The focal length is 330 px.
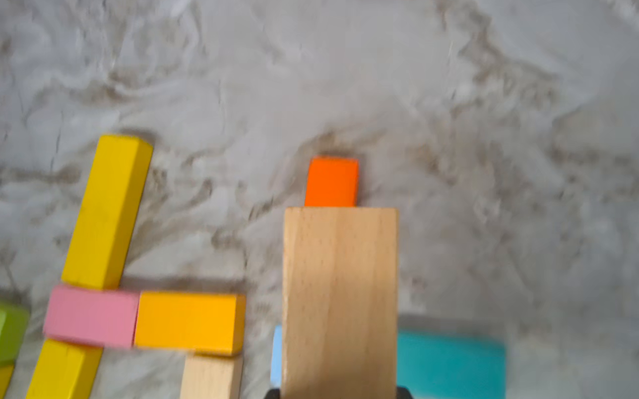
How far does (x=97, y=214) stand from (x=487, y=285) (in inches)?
9.34

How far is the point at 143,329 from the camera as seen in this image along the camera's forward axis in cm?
19.5

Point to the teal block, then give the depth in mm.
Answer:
(452, 372), 161 mm

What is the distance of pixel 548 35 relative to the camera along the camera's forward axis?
0.20m

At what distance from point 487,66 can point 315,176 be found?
0.407 feet

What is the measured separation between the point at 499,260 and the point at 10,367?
30.7 cm

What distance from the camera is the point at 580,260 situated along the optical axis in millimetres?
173

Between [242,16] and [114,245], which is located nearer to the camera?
[114,245]

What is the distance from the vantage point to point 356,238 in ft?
0.26

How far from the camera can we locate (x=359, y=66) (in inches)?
8.67

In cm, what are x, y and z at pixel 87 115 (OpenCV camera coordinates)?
(-16.5, -5.5, 25.2)

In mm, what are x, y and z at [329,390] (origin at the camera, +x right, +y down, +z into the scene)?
(3, 42, 77)

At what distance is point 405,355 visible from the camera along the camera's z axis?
166 millimetres

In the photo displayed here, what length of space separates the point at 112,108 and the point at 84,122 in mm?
23

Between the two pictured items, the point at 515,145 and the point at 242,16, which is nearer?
the point at 515,145

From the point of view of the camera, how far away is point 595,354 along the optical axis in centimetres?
16.3

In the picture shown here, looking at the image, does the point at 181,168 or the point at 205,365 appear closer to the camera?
the point at 205,365

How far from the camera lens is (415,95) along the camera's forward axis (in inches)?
8.24
